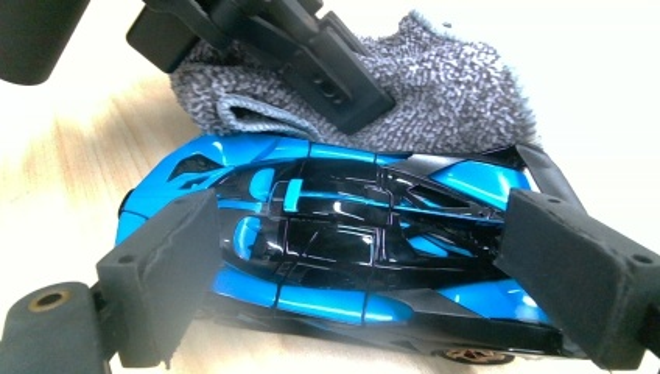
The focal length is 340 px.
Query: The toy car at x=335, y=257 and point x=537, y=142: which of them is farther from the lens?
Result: The more distant is point x=537, y=142.
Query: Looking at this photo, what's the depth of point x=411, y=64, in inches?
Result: About 5 inches.
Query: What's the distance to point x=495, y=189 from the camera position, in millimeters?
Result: It's roughly 110 millimeters from the lens.
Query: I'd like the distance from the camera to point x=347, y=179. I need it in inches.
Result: I'd say 4 inches.
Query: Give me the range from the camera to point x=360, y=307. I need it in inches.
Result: Somewhere near 4 inches.
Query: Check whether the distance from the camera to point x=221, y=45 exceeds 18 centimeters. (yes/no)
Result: no
